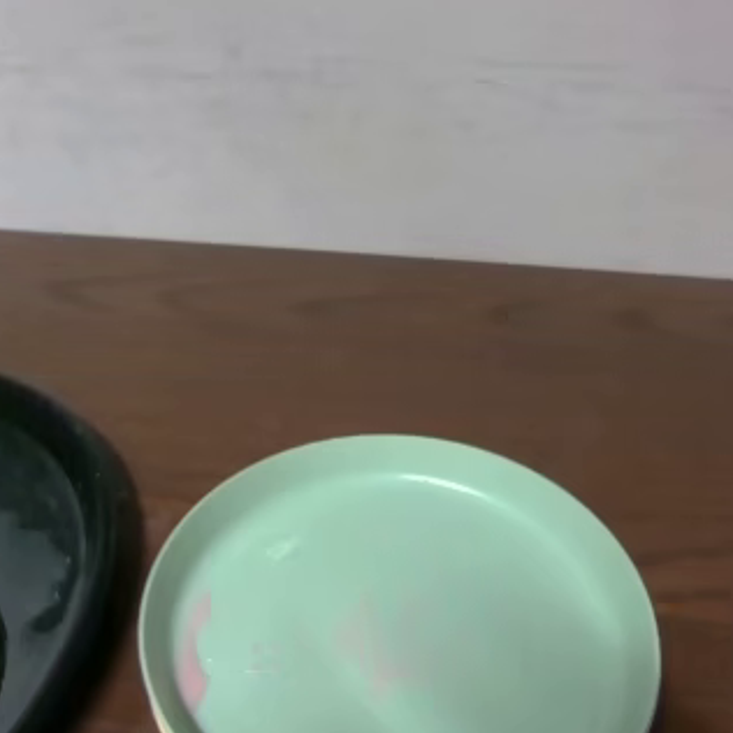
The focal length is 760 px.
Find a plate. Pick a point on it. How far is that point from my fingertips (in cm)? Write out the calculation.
Where the fingertips would meet: at (351, 626), depth ~ 9.5 cm
Plate: at (397, 611), depth ~ 30.0 cm
Forward = object depth - fingertip depth = 30.0 - 9.5 = 20.5 cm
Right of the fingertips ~ 1.8 cm
Down from the fingertips ~ 7.0 cm
Straight-line distance = sqrt(forward**2 + right**2 + down**2) = sqrt(20.5**2 + 1.8**2 + 7.0**2) = 21.7 cm
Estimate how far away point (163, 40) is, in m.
0.578
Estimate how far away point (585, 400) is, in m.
0.450
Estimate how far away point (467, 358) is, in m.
0.490
